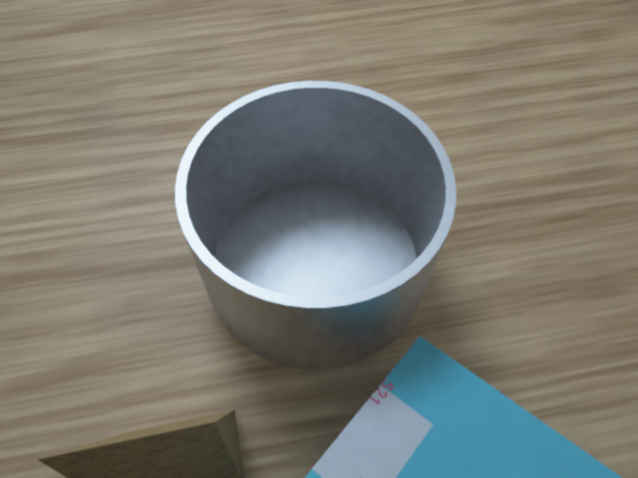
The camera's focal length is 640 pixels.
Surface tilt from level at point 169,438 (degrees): 90°
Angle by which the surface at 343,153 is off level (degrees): 88°
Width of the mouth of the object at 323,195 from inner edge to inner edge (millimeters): 102 millimetres
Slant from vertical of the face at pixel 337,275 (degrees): 90°
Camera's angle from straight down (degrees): 32°
